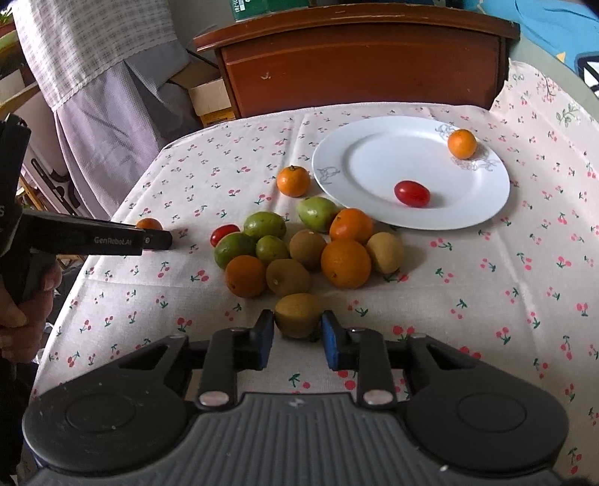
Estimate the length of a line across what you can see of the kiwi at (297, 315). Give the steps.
Actual size ≈ 2.5 cm
Opposite edges: (295, 339), (300, 293)
Size in pixels = √((300 - 295)² + (339 - 293)²) = 46 px
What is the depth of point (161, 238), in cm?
21.7
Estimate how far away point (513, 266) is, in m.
0.163
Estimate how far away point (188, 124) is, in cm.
56.5
